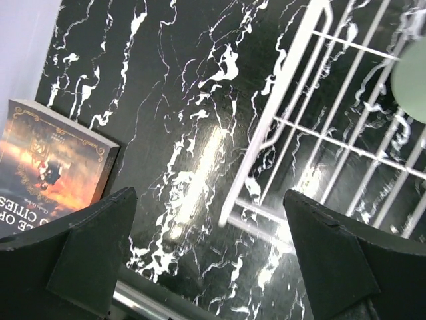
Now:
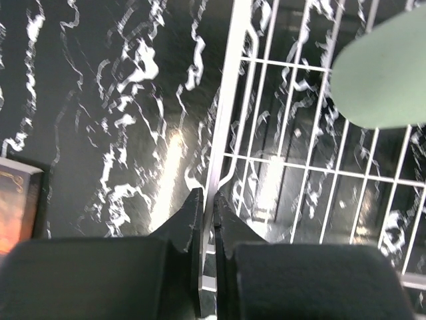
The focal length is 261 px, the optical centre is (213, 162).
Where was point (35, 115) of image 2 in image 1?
[122, 97]
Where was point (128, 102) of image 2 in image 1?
[205, 97]
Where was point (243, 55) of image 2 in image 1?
[322, 71]
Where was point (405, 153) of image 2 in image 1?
out of view
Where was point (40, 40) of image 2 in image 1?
[139, 33]
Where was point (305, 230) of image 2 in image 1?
hidden
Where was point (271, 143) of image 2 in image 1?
[330, 157]
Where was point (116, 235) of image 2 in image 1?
[171, 215]
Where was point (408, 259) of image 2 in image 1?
on the gripper
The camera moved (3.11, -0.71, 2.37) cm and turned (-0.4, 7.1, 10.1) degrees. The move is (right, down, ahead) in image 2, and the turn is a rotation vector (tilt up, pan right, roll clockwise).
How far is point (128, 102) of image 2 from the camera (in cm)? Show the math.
In image 1: (205, 97)
Lens distortion: small
Corrected for the turn = (205, 97) rotated by (0.4, -7.1, -10.1) degrees = (161, 99)
Shift in x = 161 - 128 = 33 px
Pixels from centre = 161 - 213 = -52 px
Depth = (focal length * move right - pixels from centre * move ahead) / shift = (261 * 3.11 - (-52) * 2.37) / 33 = (811.71 - (-123.24)) / 33 = 934.95 / 33 = 28.3 cm
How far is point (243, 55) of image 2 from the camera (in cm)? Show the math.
In image 1: (322, 71)
Lens distortion: small
Corrected for the turn = (322, 71) rotated by (0.4, -7.1, -10.1) degrees = (269, 58)
Shift in x = 269 - 243 = 26 px
Pixels from centre = 269 - 213 = 56 px
Depth = (focal length * move right - pixels from centre * move ahead) / shift = (261 * 3.11 - 56 * 2.37) / 26 = (811.71 - 132.72) / 26 = 678.99 / 26 = 26.1 cm
